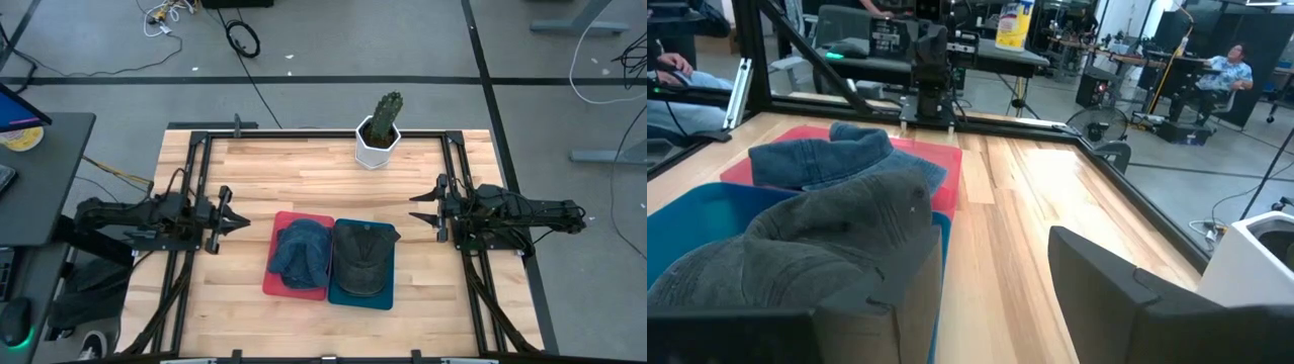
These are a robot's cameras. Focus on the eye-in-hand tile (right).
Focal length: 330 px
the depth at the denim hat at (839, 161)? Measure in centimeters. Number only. 36.2
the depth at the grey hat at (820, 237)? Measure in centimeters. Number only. 26.0
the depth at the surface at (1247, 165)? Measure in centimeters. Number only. 374.0
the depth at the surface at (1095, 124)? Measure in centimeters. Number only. 286.3
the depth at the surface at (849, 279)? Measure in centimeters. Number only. 19.3
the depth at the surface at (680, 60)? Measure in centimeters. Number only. 75.5
